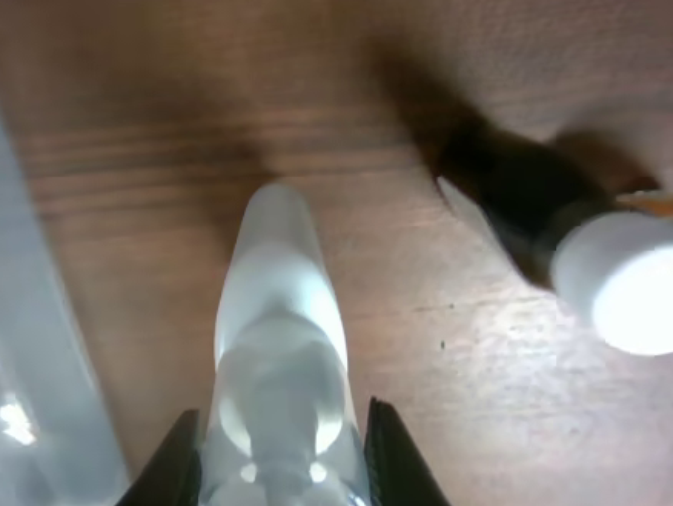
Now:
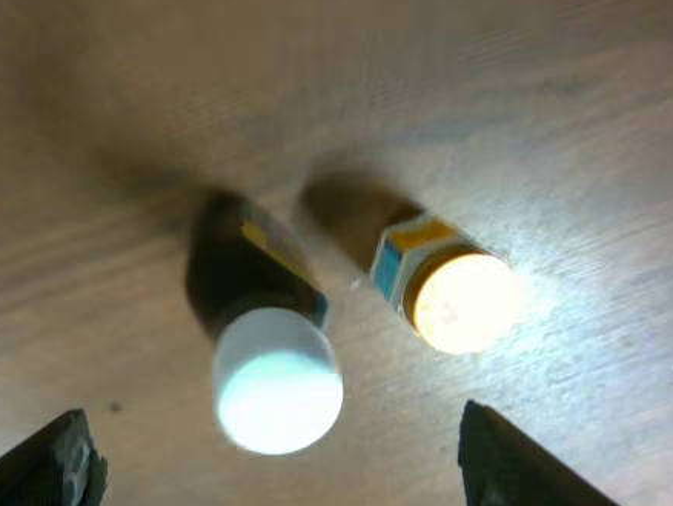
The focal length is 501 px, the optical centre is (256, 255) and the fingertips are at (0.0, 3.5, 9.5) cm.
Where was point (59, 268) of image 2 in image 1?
[294, 151]
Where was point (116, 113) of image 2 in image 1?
[408, 1]
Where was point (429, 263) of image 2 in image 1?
out of view
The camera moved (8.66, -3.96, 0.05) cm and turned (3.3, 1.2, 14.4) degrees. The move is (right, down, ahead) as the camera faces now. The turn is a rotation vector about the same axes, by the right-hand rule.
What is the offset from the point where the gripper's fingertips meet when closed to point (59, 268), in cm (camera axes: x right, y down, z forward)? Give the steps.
In image 1: (294, 151)
Lens distortion: small
Without the rotation = (294, 151) rotated by (-3.3, -1.2, -14.4) degrees = (260, 176)
Shift in x = 260 − 59 = 201 px
Pixels from centre = 260 − 256 = 4 px
Depth = (focal length × move right − pixels from centre × move ahead) ÷ shift = (501 × 8.66 − 4 × 0.05) ÷ 201 = (4338.66 − 0.2) ÷ 201 = 4338.46 ÷ 201 = 21.6 cm
Right of the camera = (x − centre x) × depth ÷ focal length = (59 − 256) × 21.6 ÷ 501 = -8.5 cm
Down from the camera = (y − centre y) × depth ÷ focal length = (268 − 255) × 21.6 ÷ 501 = 0.6 cm
Offset = (right, down, depth) − fingertips = (-8.5, 0.6, 21.6) − (0.0, 3.5, 9.5) = (-8.5, -2.9, 12.1) cm
Is that point where the fingertips would close? no
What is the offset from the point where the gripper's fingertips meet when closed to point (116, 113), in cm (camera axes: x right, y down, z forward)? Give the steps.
In image 1: (408, 1)
Lens distortion: small
Without the rotation = (408, 1) rotated by (-3.3, -1.2, -14.4) degrees = (331, 10)
Shift in x = 331 − 116 = 215 px
Pixels from centre = 331 − 256 = 75 px
Depth = (focal length × move right − pixels from centre × move ahead) ÷ shift = (501 × 8.66 − 75 × 0.05) ÷ 215 = (4338.66 − 3.75) ÷ 215 = 4334.91 ÷ 215 = 20.2 cm
Right of the camera = (x − centre x) × depth ÷ focal length = (116 − 256) × 20.2 ÷ 501 = -5.6 cm
Down from the camera = (y − centre y) × depth ÷ focal length = (113 − 255) × 20.2 ÷ 501 = -5.7 cm
Offset = (right, down, depth) − fingertips = (-5.6, -5.7, 20.2) − (0.0, 3.5, 9.5) = (-5.6, -9.2, 10.7) cm
Is that point where the fingertips would close? no
